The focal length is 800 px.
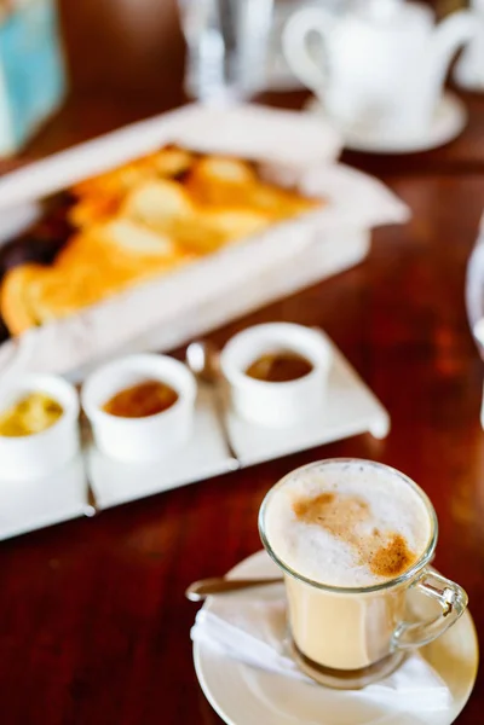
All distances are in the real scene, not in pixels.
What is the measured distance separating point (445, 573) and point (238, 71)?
36.5 inches

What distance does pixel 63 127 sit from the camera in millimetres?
1094

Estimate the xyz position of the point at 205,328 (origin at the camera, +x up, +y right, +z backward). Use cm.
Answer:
(3, -3, -74)

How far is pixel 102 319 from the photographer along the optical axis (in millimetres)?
715

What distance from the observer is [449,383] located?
66 centimetres

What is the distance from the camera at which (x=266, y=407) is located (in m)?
0.61

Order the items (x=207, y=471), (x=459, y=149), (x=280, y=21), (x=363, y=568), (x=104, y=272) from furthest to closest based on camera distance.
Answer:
1. (x=280, y=21)
2. (x=459, y=149)
3. (x=104, y=272)
4. (x=207, y=471)
5. (x=363, y=568)

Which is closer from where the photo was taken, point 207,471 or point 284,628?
point 284,628

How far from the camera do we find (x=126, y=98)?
1.17 meters

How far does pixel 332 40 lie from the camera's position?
3.24 feet

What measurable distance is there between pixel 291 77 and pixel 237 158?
381 millimetres

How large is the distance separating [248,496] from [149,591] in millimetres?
104

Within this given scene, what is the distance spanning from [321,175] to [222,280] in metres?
0.21

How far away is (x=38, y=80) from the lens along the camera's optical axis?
1081 mm

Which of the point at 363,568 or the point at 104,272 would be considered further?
the point at 104,272

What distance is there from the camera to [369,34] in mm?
960

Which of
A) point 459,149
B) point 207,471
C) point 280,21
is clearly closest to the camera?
point 207,471

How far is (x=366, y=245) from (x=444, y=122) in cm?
33

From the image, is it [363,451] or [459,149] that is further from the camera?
[459,149]

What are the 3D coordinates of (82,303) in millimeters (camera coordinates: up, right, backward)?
(53, -144, -722)

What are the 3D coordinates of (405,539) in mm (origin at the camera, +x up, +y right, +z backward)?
(-97, 90, -439)

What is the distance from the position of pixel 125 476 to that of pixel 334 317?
0.28 metres

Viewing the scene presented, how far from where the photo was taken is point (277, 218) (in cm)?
81
